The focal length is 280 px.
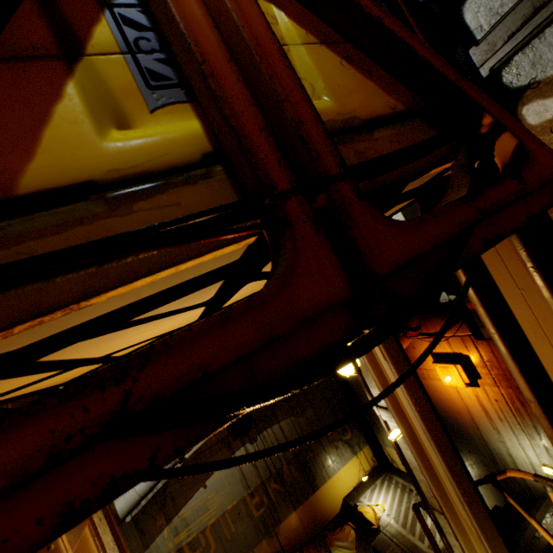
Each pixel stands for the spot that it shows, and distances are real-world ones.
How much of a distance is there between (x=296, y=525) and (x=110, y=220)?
11596 millimetres

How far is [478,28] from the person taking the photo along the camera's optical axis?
1689 mm

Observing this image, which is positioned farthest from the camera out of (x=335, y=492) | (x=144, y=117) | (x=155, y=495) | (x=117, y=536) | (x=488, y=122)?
(x=335, y=492)

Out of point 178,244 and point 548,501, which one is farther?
point 548,501

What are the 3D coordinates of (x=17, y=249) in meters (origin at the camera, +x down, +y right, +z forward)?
(-0.06, -0.53, 0.57)

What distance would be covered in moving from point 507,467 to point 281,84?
27.5 feet

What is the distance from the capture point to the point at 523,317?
2.04 metres

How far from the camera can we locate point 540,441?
5.04 metres

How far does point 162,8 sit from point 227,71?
246 mm

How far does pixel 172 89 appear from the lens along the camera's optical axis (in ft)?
2.58

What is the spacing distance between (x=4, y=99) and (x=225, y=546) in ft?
36.8

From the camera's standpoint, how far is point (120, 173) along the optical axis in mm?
678

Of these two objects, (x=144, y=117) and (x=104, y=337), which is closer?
(x=144, y=117)

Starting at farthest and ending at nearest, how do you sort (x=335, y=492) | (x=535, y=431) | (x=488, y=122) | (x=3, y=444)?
(x=335, y=492) → (x=535, y=431) → (x=488, y=122) → (x=3, y=444)

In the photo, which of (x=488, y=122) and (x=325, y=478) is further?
(x=325, y=478)

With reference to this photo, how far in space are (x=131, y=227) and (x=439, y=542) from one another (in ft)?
33.0

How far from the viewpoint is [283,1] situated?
104cm

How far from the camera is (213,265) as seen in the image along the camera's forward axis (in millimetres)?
903

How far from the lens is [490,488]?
6469 mm

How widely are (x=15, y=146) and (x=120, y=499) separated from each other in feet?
29.3

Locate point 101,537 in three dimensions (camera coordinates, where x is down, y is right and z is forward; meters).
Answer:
(2.52, -1.69, 2.67)

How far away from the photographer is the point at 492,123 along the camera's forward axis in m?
1.05

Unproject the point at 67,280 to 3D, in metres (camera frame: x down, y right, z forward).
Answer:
(0.01, -0.44, 0.59)
